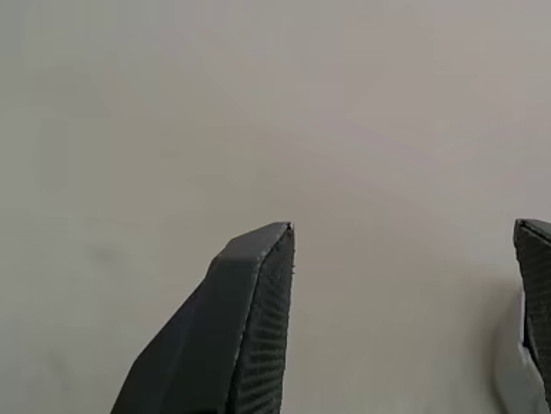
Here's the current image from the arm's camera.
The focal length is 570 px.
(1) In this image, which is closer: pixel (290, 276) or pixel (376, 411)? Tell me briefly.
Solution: Pixel (290, 276), by the look of it.
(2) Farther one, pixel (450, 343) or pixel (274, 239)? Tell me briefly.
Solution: Pixel (450, 343), I'd say.
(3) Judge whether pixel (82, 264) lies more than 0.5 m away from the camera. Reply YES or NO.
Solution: NO.
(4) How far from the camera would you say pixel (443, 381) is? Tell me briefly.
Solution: Around 0.188 m.
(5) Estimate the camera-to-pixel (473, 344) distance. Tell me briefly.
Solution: It's about 0.200 m away.
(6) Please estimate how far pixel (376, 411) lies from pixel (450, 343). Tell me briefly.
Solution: About 0.042 m, straight-line.
